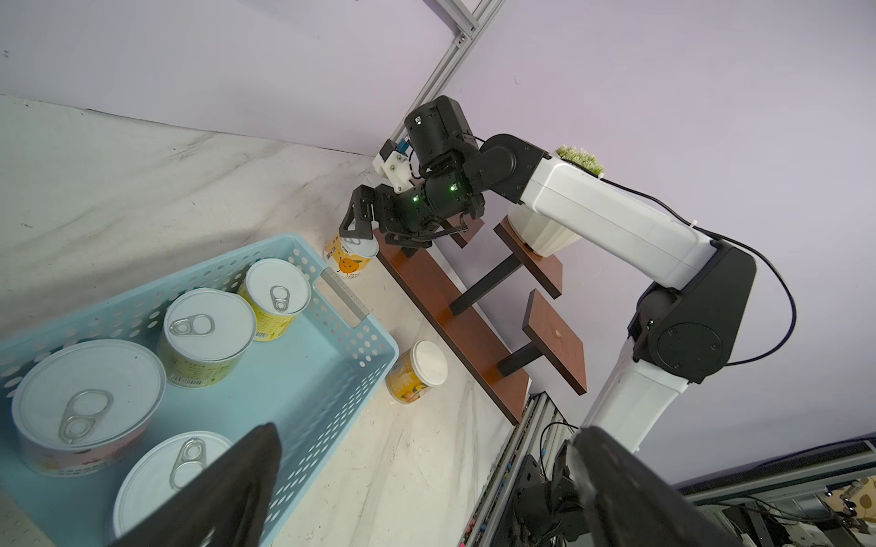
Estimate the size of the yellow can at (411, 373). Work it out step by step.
True span: about 9.5 cm
Opposite edges: (388, 388), (443, 354)
Apparent span = sqrt((443 - 388)^2 + (388 - 354)^2) = 65 px
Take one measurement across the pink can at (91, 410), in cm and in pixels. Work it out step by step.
True span: about 9.0 cm
Opposite edges: (76, 344), (105, 466)
Apparent span = sqrt((105 - 76)^2 + (466 - 344)^2) = 125 px
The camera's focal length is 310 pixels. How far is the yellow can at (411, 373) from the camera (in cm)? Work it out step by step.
Distance from the camera = focal length * true span / apparent span = 310 * 9.5 / 65 = 45.3 cm
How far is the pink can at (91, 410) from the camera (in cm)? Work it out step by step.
Distance from the camera = focal length * true span / apparent span = 310 * 9.0 / 125 = 22.3 cm
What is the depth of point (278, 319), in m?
0.355
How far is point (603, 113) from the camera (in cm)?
62.3
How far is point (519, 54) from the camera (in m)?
0.678
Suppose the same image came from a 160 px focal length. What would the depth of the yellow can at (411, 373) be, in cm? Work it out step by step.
Distance from the camera = focal length * true span / apparent span = 160 * 9.5 / 65 = 23.4 cm
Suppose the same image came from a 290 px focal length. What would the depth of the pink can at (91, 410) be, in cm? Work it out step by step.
Distance from the camera = focal length * true span / apparent span = 290 * 9.0 / 125 = 20.9 cm
